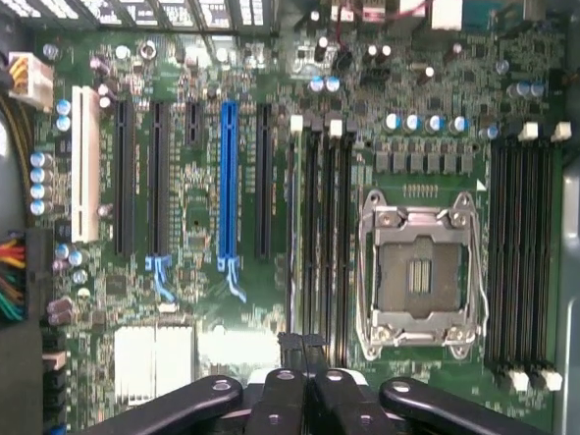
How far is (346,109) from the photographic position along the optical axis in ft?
0.769

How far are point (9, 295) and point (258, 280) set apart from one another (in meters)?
0.131

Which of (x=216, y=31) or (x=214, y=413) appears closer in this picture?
(x=214, y=413)

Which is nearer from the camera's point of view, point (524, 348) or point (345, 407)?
point (345, 407)

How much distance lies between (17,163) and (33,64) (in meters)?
0.057

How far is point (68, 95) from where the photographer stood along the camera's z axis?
22.5 centimetres

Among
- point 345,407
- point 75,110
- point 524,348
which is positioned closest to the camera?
point 345,407

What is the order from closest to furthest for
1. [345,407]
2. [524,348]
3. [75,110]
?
[345,407] < [75,110] < [524,348]

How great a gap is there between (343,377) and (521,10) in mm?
226

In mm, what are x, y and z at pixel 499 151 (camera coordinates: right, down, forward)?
(127, -40, 235)

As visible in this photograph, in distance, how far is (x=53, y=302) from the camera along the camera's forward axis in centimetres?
21.7

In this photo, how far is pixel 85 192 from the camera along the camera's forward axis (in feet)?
0.702

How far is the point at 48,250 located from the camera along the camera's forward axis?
21.8 centimetres

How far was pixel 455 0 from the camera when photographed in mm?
207

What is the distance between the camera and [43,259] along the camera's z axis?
0.214 metres

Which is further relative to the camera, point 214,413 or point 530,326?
point 530,326

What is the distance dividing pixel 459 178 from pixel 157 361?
8.32 inches

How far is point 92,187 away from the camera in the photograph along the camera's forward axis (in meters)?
0.219

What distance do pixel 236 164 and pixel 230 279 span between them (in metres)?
0.066

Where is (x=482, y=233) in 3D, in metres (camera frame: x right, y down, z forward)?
(0.119, 0.010, 0.239)

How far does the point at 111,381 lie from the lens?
228 millimetres

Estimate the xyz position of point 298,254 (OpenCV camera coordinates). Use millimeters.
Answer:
(5, 22, 231)

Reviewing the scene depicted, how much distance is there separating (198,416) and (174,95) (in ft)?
0.622
